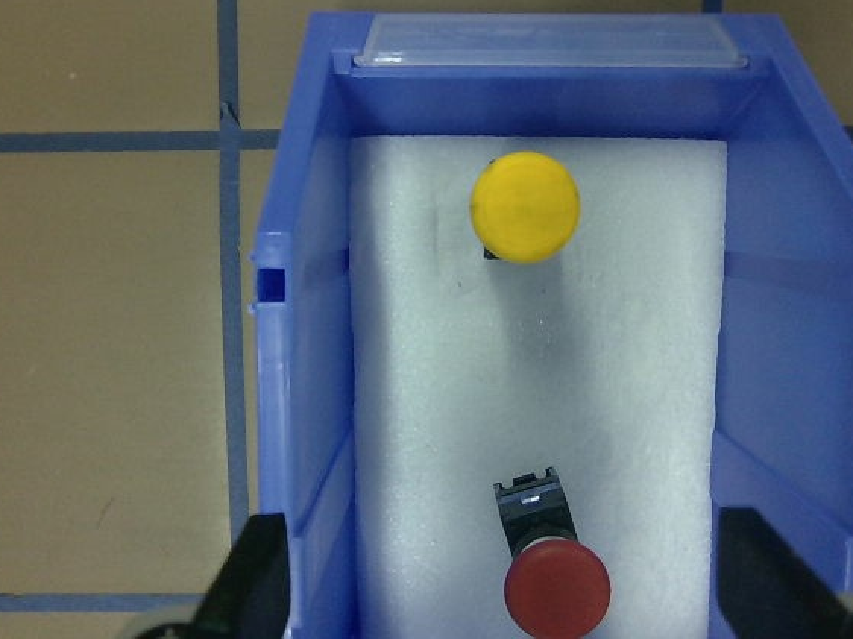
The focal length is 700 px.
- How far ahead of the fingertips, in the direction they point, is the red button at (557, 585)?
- 8.7 centimeters
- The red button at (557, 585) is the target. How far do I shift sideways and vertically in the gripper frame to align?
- 2.8 centimeters to the right and 6.4 centimeters down
